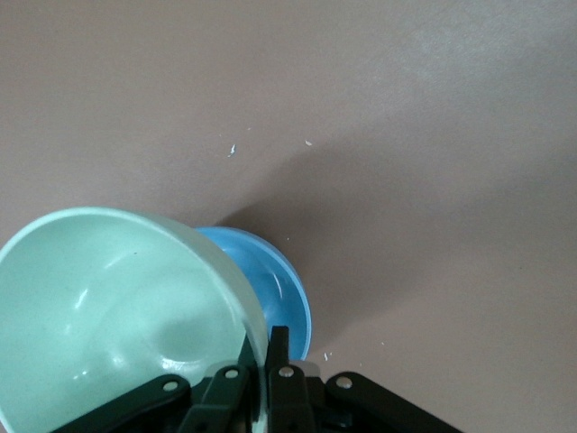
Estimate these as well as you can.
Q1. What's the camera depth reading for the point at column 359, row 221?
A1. 26.2 centimeters.

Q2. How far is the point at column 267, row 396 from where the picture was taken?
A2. 11.2 centimeters.

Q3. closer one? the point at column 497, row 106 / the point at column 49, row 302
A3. The point at column 49, row 302.

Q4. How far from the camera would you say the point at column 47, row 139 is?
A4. 28.4 centimeters.

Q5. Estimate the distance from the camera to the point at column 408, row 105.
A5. 24.1 centimeters.

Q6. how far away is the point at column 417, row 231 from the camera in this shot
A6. 25.8 centimeters.

